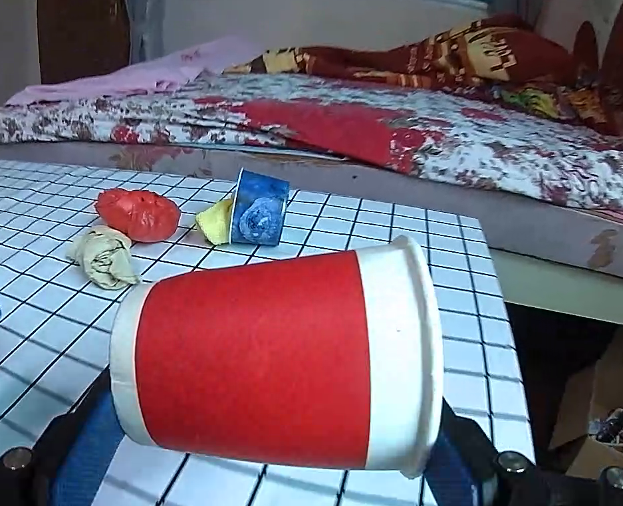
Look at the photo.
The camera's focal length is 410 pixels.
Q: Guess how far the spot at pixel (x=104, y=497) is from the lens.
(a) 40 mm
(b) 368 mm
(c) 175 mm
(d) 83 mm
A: c
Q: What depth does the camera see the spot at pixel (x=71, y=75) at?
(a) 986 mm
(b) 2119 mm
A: b
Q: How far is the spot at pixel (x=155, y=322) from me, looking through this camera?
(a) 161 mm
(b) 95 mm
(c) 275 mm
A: b
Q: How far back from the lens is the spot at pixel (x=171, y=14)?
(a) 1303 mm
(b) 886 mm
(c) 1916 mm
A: c
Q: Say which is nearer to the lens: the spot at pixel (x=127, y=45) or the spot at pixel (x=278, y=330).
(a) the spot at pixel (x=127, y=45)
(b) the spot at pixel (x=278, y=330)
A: b
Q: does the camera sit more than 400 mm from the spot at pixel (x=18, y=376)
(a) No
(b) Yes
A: a
